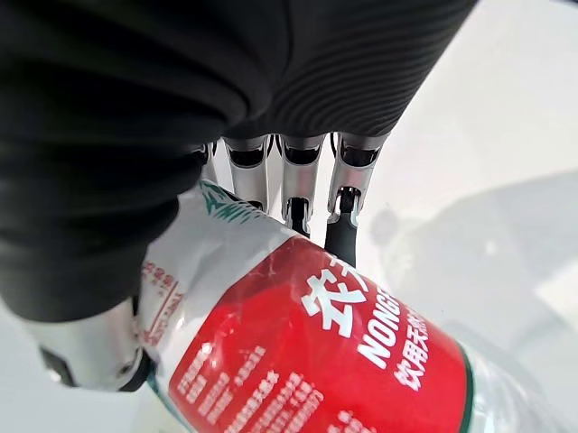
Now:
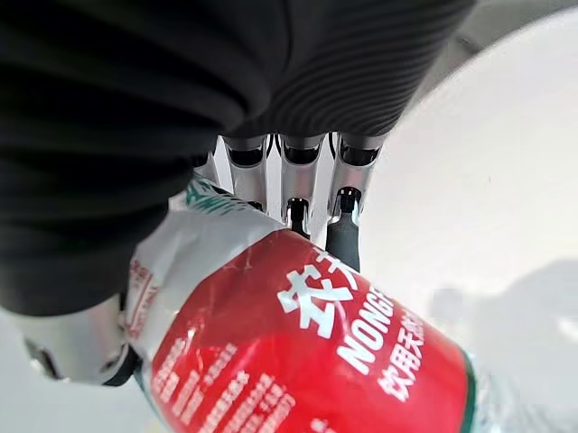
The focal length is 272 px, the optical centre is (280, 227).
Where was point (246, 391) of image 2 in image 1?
moved
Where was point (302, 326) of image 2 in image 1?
moved
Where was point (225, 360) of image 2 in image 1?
moved
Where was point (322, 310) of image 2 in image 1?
moved
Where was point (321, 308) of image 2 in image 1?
moved
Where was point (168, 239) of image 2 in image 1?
moved
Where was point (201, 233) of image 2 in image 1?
moved
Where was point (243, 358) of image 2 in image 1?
moved
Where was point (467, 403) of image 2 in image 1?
on the gripper
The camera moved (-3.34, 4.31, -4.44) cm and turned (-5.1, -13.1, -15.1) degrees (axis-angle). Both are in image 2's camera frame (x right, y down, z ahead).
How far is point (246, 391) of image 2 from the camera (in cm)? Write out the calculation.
Match in image 1: it moved, so can't triangulate
Depth by eye ≈ 6.4 cm
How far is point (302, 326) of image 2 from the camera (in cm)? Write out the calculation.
Match in image 1: it moved, so can't triangulate
Depth by eye ≈ 7.1 cm
